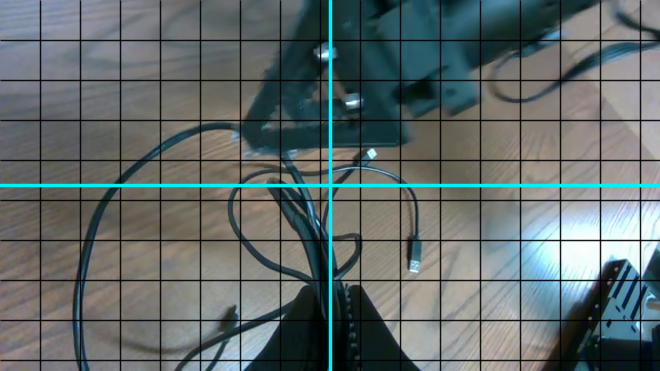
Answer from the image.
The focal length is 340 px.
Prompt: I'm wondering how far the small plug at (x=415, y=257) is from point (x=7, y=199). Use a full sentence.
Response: The segment joining point (x=7, y=199) and the small plug at (x=415, y=257) has a length of 418 millimetres.

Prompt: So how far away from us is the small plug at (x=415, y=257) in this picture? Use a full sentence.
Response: The range from the camera to the small plug at (x=415, y=257) is 421 millimetres.

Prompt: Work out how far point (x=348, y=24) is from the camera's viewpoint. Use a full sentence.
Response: The distance between the lens and point (x=348, y=24) is 115 millimetres.

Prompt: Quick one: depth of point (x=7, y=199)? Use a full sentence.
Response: The distance from the camera to point (x=7, y=199) is 292 millimetres.

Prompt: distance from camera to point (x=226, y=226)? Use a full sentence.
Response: The estimated depth of point (x=226, y=226) from the camera is 354 millimetres.

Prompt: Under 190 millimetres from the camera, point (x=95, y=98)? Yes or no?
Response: no

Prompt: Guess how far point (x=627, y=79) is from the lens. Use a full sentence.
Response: Along the camera's viewing axis, point (x=627, y=79) is 729 millimetres out.

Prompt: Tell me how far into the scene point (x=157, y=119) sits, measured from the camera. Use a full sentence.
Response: The distance from the camera to point (x=157, y=119) comes out to 366 millimetres.

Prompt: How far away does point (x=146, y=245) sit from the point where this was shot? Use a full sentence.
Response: Point (x=146, y=245) sits 319 millimetres from the camera.

